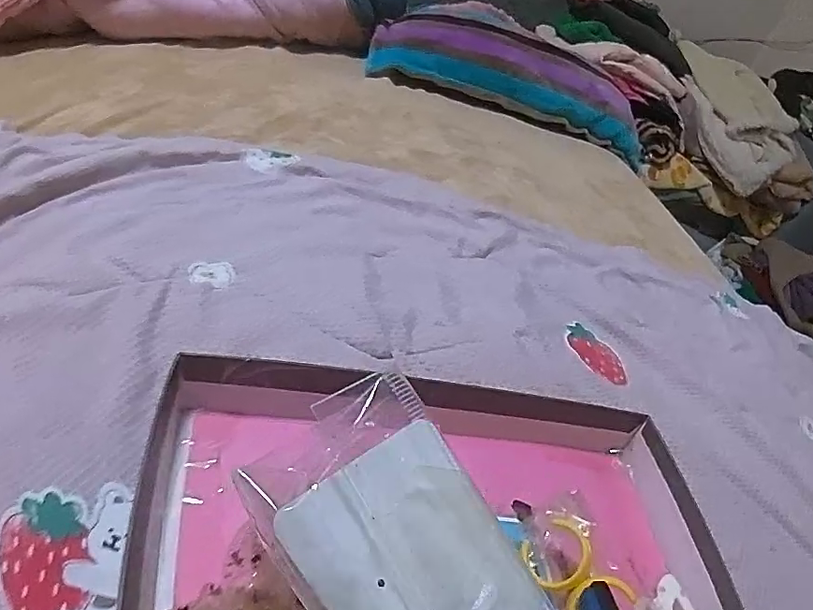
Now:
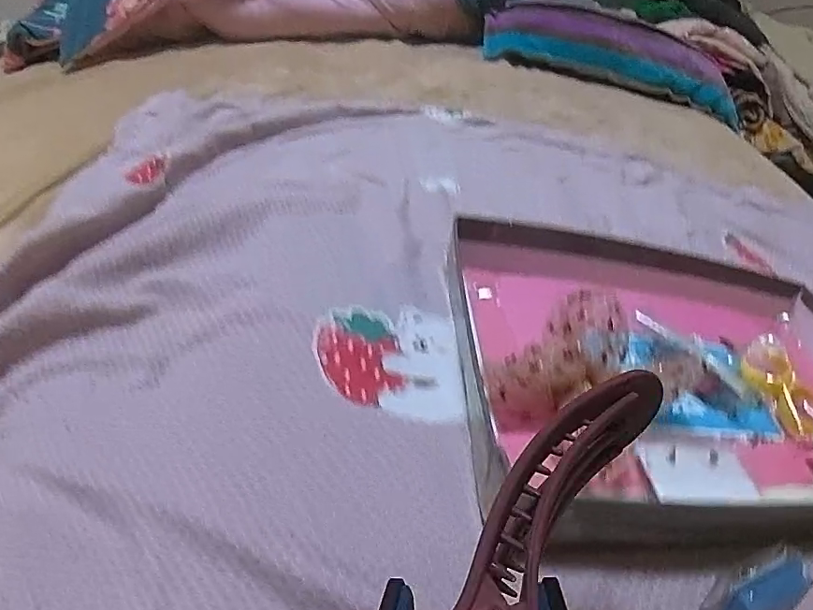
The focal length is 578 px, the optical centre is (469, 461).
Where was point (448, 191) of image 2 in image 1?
[216, 286]
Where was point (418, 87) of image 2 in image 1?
[268, 113]
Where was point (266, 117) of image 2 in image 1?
[57, 170]
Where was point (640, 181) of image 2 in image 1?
[480, 252]
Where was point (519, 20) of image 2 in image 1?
[412, 33]
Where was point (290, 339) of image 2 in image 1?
out of view
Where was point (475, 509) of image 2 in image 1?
out of view
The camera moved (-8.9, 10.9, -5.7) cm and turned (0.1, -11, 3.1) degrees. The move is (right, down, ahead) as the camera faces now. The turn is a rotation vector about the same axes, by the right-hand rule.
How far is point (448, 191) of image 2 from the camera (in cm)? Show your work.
In image 1: (216, 286)
Lens distortion: too large to triangulate
Depth by eye ≈ 43.7 cm
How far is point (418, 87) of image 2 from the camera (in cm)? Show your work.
In image 1: (268, 113)
Lens distortion: too large to triangulate
Depth by eye ≈ 71.3 cm
